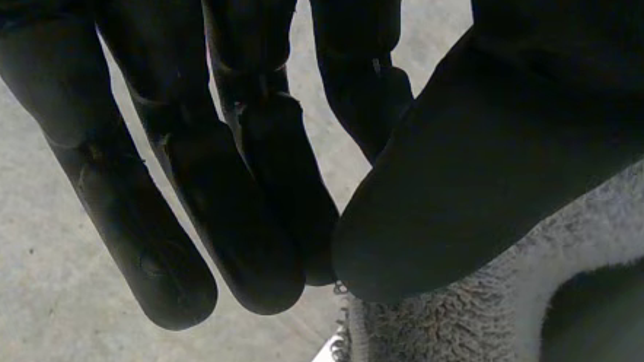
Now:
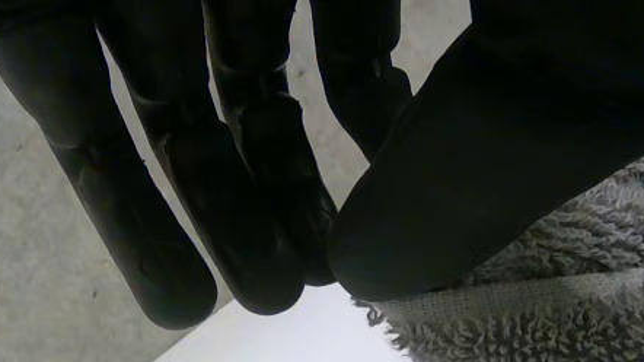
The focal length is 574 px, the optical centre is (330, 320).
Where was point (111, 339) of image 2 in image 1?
out of view
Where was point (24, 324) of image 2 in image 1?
out of view
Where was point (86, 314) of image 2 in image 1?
out of view
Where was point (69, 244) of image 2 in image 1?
out of view
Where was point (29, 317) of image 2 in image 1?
out of view
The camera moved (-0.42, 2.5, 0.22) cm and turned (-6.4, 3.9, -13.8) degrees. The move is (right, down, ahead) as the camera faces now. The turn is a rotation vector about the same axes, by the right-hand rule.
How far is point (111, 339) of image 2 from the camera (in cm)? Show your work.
Match in image 1: out of view, so can't triangulate
Depth: about 64.5 cm
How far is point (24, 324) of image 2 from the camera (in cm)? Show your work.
Match in image 1: out of view, so can't triangulate
Depth: about 60.6 cm
